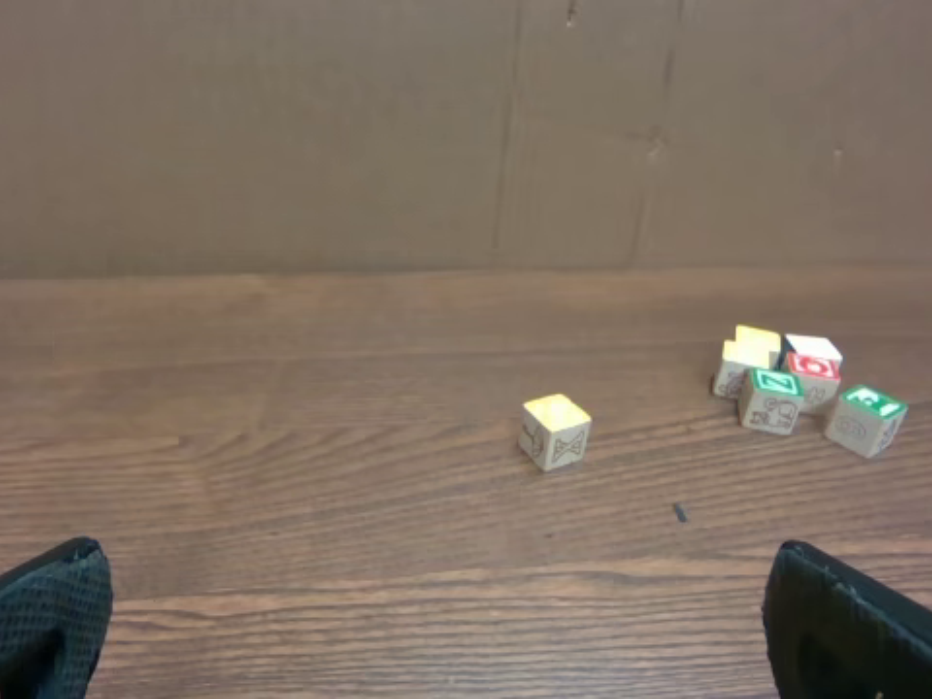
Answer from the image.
**Question:** Determine if the end effector, advanced 0.5 meters along its pointing direction, would still be short of the block at [554, 435].
**Answer:** nope

**Question:** Tell me whether the block at [554, 435] is left or right of the end effector.
**Answer:** right

